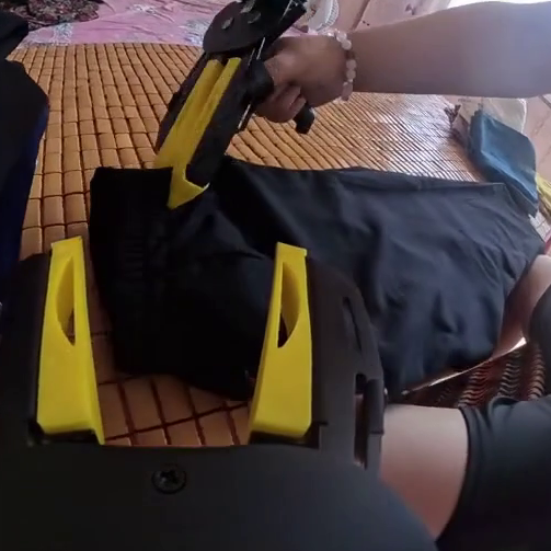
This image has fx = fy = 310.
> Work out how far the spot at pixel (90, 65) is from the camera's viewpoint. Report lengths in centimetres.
About 45.7 cm
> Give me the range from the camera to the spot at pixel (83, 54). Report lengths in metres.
About 0.486 m
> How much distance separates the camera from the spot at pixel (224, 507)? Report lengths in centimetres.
About 4.7 cm
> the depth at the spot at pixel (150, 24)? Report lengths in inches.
About 29.7 in
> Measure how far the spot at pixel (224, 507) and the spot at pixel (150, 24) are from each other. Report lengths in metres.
About 1.184 m
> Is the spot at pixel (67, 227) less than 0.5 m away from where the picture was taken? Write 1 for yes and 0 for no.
1
